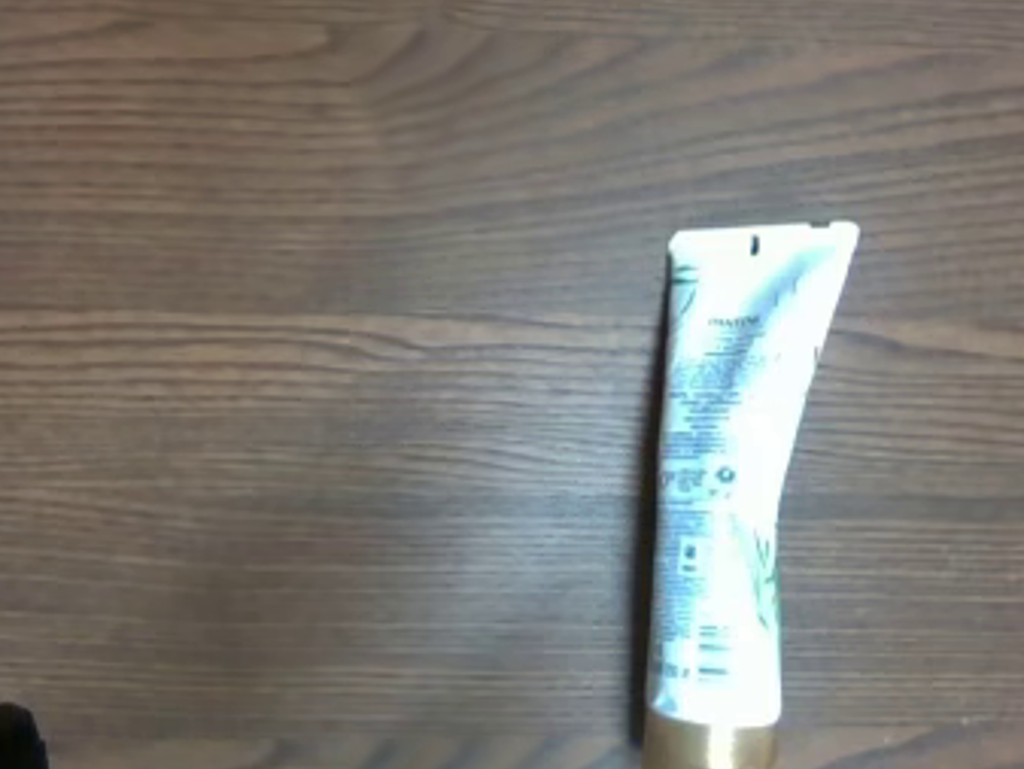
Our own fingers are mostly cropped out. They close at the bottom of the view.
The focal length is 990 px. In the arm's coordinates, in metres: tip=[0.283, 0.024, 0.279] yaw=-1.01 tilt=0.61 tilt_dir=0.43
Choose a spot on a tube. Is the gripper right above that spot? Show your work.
Tube: at (758, 275)
Going straight down, the gripper lands at: (478, 614)
Error right in the picture ~ 0.102 m
Error up in the picture ~ 0.127 m
Picture right, in the arm's axes = (cos(yaw), sin(yaw)) = (cos(-1.01), sin(-1.01)) = (0.532, -0.847)
Picture up, in the arm's axes = (-sin(yaw), cos(yaw)) = (0.847, 0.532)
Move = error right * picture right + error up * picture up = 0.102 * (0.532, -0.847) + 0.127 * (0.847, 0.532) = (0.162, -0.019) m
Goal = tip + move = (0.283, 0.024) + (0.162, -0.019) = (0.445, 0.005) m
Length of the move = sqrt(0.162**2 + (-0.019)**2) = 0.163 m
Lined up (within 0.02 m)? 0.163 >= 0.02, so no
